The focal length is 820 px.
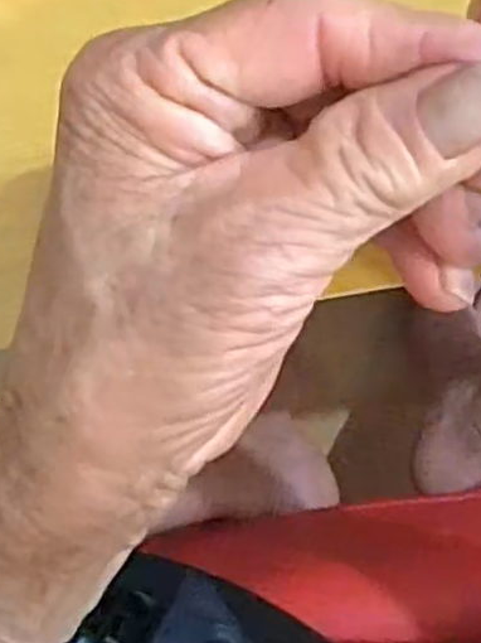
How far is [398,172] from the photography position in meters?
0.140

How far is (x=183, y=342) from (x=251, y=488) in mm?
413

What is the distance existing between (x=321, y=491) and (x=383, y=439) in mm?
184

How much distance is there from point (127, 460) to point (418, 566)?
0.317m

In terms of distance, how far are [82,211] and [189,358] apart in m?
0.033

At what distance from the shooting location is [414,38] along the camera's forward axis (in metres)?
0.139

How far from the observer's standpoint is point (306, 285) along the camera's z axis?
0.147m

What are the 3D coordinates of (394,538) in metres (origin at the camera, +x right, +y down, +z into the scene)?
(0.084, 0.115, 0.458)

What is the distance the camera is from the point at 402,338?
2.415 feet

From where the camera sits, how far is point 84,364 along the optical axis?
151 mm

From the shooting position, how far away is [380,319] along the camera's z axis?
737 millimetres

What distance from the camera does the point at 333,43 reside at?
0.142 metres

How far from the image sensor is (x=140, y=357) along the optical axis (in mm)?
149

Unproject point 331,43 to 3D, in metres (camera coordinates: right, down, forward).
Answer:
(0.016, -0.050, 0.142)

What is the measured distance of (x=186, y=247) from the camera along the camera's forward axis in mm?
143

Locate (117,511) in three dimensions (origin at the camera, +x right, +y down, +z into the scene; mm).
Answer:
(-24, 37, 173)

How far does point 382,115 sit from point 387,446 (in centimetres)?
61.8
